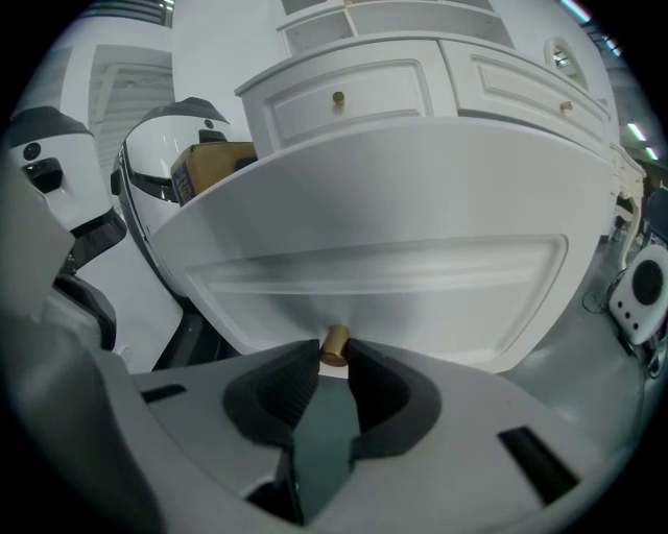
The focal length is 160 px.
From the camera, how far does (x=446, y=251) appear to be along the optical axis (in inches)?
2.87

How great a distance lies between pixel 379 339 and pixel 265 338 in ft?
0.350

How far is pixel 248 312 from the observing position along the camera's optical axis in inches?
5.05

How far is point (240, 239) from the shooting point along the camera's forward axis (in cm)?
9.9

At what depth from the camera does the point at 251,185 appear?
0.079 m

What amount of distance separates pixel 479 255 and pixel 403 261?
44 mm

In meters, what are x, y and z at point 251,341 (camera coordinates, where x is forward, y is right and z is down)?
(0.147, -0.089, 0.083)

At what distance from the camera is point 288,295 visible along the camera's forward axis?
0.364 ft

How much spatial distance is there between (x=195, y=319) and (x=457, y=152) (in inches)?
30.59

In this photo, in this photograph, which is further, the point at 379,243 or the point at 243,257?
the point at 243,257

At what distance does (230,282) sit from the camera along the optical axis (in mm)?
120

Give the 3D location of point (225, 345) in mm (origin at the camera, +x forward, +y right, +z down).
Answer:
(531, -446, 336)

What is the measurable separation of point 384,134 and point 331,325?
120 millimetres

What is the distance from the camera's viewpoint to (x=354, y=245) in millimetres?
85

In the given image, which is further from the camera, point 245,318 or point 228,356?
point 228,356

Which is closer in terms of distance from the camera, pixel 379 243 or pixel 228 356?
pixel 379 243

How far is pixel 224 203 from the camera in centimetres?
8.8
